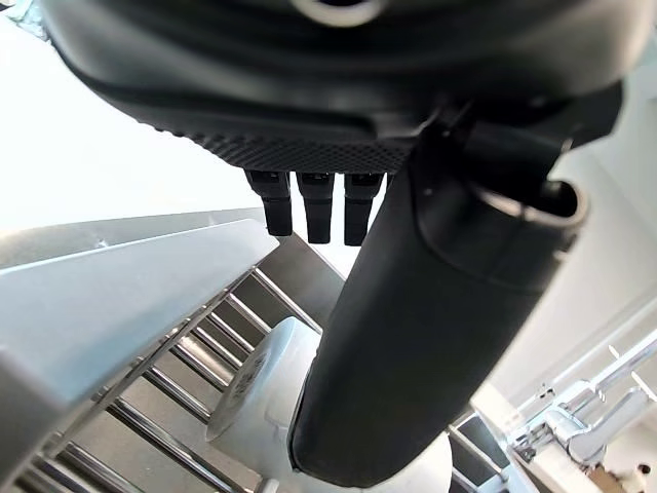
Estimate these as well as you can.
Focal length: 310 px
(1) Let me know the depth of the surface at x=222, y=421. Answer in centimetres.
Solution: 14.5 cm.
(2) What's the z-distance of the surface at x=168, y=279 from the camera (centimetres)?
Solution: 12.2 cm.
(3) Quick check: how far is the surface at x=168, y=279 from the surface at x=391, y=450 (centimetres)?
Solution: 10.3 cm.
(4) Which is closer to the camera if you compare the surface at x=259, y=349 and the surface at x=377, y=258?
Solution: The surface at x=377, y=258.
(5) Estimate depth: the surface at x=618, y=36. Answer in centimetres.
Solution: 3.8 cm.
